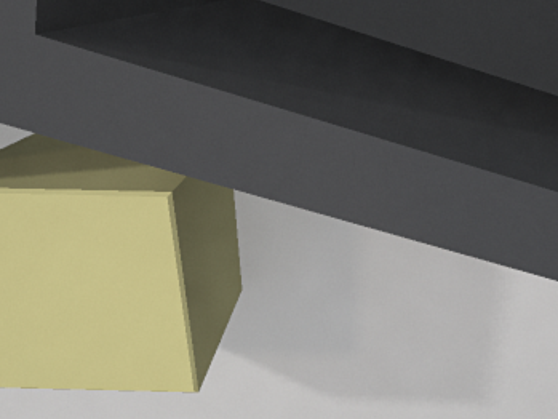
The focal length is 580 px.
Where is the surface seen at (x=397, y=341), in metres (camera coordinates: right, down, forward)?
(0.025, 0.027, 0.116)

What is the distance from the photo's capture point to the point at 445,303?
11.1 centimetres

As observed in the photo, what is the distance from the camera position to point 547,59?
0.291 feet

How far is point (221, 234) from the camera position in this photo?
10.0cm

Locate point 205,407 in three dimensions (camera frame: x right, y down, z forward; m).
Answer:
(-0.016, 0.044, 0.130)

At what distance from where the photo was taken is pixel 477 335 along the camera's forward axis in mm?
113

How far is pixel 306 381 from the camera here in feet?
0.404

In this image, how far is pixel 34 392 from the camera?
0.442ft

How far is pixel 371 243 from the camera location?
10.9 centimetres

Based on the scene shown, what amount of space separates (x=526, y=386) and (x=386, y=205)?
9.8 cm

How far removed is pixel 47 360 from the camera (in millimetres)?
89
